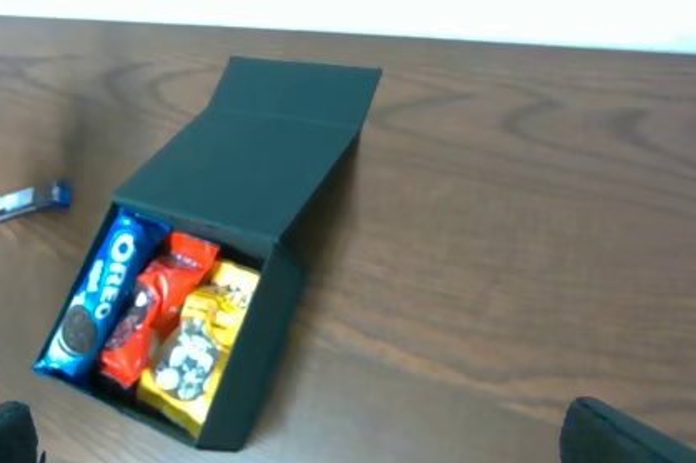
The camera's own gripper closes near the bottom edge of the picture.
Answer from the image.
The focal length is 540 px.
How far ahead along the tool axis is the small packet at 175,272 from the TCP? -> 390 millimeters
Where does the small packet at 175,272 sit laterally compared with the fingertips? -> left 114 millimeters
